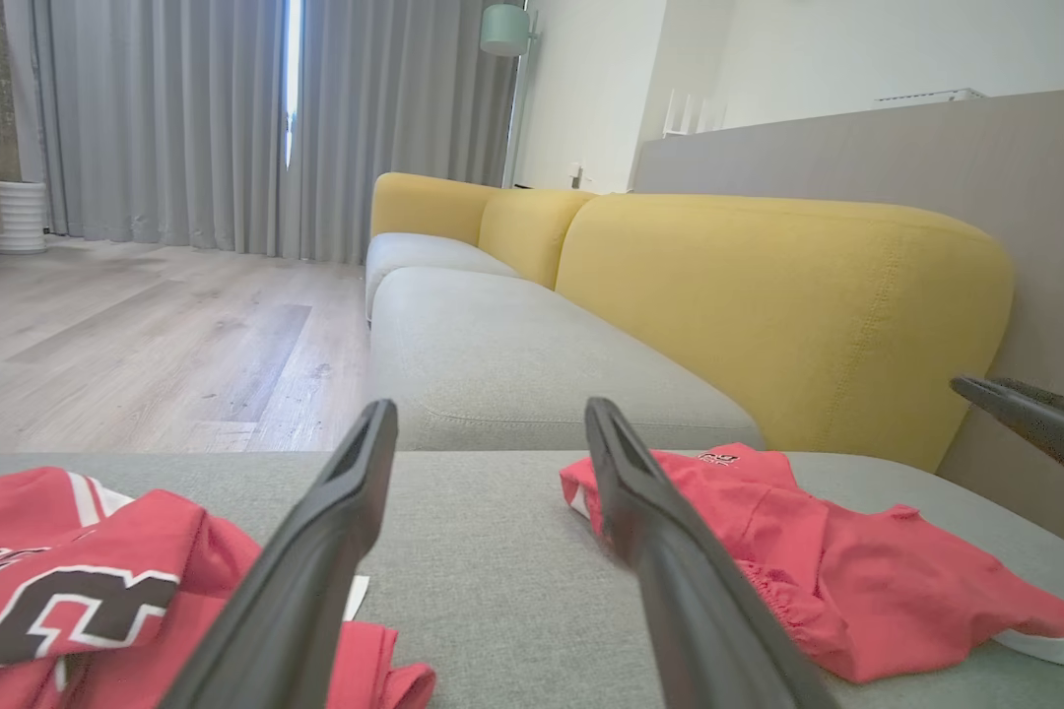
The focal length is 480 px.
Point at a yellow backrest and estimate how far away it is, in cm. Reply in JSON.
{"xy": [827, 303], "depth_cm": 69.1}
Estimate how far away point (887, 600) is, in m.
0.270
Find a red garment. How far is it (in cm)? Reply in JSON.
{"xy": [69, 572], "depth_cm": 17.3}
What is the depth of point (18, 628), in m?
0.152
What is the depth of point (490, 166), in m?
3.455
